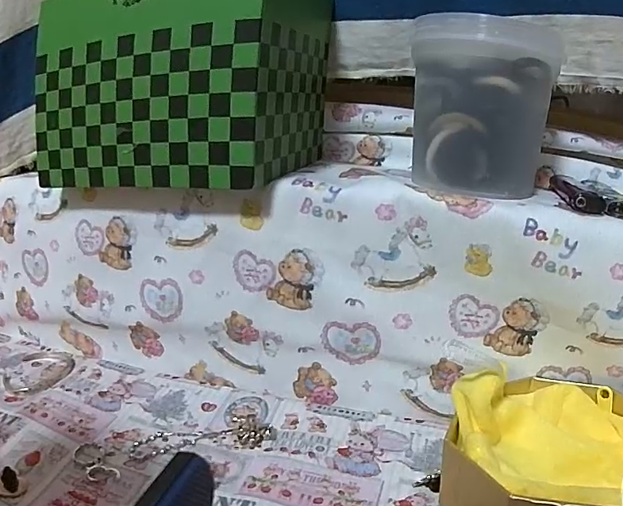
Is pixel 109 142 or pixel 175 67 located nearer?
pixel 175 67

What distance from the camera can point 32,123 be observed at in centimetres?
36.0

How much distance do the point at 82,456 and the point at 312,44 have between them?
0.298 metres

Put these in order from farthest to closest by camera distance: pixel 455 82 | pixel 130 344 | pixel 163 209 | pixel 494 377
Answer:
pixel 130 344, pixel 163 209, pixel 455 82, pixel 494 377

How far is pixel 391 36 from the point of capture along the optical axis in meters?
0.334

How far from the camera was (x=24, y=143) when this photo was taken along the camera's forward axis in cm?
36.6

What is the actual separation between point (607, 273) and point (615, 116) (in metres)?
0.235

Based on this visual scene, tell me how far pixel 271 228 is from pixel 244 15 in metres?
0.123

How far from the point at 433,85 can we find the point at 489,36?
44 mm

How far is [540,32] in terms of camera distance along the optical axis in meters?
0.230

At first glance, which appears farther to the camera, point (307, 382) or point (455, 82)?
point (307, 382)

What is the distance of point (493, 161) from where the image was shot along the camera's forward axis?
259 mm

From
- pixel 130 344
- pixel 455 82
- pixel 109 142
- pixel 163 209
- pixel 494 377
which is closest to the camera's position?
pixel 494 377

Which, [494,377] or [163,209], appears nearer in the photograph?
[494,377]

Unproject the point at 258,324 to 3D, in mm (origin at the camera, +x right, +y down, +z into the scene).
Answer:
(-34, 45, 306)

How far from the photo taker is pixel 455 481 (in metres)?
0.200

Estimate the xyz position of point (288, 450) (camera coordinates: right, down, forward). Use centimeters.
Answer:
(-1.6, 11.1, 26.3)

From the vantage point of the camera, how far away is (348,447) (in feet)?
0.868

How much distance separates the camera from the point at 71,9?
26.2 cm

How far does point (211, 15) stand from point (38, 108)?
147 millimetres

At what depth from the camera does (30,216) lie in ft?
1.135

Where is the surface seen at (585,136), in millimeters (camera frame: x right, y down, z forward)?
(199, -94, 317)

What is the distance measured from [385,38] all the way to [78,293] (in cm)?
29.5
